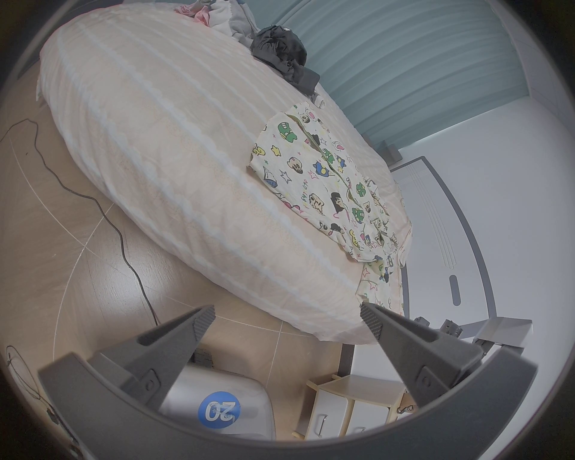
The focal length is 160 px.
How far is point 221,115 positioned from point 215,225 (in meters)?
0.17

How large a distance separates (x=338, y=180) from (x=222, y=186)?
30.5 centimetres

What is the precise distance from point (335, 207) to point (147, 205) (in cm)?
33.7

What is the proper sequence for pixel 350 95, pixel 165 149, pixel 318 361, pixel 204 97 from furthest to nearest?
pixel 350 95, pixel 318 361, pixel 204 97, pixel 165 149

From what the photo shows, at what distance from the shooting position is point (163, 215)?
169 mm

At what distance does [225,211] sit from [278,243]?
8.1 centimetres

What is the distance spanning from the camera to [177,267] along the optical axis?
442mm

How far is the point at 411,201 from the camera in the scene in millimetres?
968

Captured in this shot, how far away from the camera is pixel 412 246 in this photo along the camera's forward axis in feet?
2.61

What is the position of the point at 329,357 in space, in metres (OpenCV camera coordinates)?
(0.272, 0.806, 0.800)

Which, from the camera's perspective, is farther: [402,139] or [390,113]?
[402,139]

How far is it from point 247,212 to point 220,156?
0.08m

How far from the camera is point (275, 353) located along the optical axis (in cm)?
58.5

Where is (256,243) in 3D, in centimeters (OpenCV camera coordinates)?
(-4.0, 1.7, 20.2)

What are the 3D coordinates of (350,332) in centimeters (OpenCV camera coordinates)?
(20.4, 32.9, 42.2)

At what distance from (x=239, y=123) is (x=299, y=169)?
0.450 ft

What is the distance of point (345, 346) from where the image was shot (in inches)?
34.55

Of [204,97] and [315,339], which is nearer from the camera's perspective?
[204,97]

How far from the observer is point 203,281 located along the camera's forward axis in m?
0.49

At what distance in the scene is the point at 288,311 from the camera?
12.02 inches

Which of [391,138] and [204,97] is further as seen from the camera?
[391,138]

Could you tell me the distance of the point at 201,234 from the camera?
18.6cm

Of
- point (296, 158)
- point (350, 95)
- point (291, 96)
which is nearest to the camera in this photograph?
point (296, 158)
